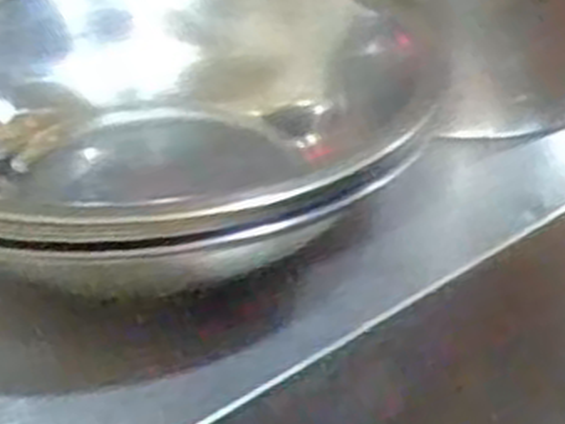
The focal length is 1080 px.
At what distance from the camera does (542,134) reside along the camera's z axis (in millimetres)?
390

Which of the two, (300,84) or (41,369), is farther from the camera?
(300,84)

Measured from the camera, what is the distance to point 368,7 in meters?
0.368

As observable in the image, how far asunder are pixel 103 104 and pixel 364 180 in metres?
0.129

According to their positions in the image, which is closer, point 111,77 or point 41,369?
point 41,369

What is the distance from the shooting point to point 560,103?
389mm

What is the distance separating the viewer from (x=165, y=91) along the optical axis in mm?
377

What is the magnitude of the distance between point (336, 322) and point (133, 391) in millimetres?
58

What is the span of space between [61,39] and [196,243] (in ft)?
0.478

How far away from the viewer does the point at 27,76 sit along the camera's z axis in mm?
354

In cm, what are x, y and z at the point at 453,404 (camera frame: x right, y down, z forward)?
(10.3, 11.6, 65.2)

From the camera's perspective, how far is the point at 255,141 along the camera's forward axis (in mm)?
358

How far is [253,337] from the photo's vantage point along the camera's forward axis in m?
0.303

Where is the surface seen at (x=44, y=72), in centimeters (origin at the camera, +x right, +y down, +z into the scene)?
(-7.5, -4.5, 35.9)

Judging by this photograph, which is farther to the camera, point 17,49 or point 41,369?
point 17,49

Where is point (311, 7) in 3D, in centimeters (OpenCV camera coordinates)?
(1.0, -7.0, 37.3)

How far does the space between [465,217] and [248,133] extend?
7.6cm

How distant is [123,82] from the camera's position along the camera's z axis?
14.73 inches

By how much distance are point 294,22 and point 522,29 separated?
7.8cm

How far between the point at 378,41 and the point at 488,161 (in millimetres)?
57

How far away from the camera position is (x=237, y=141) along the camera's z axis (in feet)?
1.181
